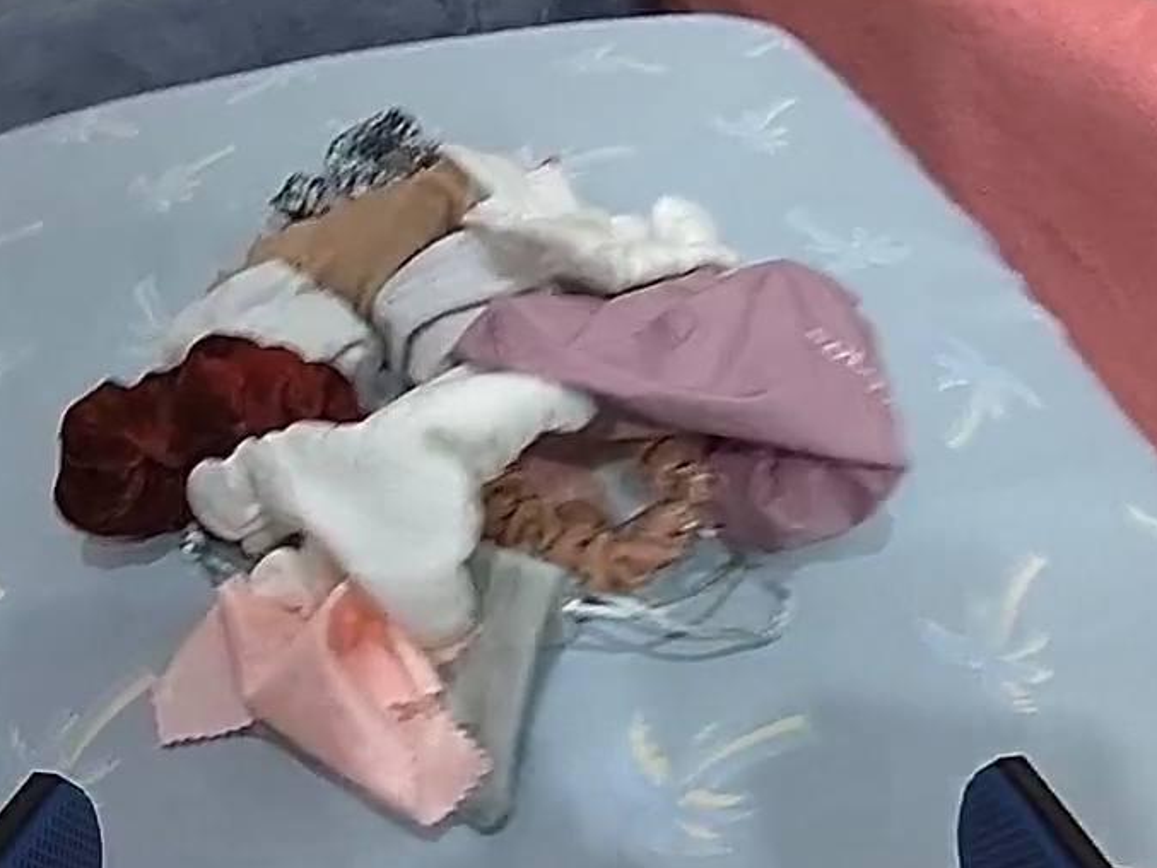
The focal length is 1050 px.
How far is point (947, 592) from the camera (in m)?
0.277
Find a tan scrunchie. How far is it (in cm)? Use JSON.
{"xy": [370, 234], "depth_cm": 32.6}
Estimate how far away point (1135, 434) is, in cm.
31.5
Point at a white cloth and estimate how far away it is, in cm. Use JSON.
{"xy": [265, 304], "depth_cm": 30.0}
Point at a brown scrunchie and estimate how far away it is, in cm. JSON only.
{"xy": [569, 528], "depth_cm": 27.6}
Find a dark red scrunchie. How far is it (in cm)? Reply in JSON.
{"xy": [132, 443], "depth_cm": 26.5}
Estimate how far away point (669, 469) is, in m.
0.275
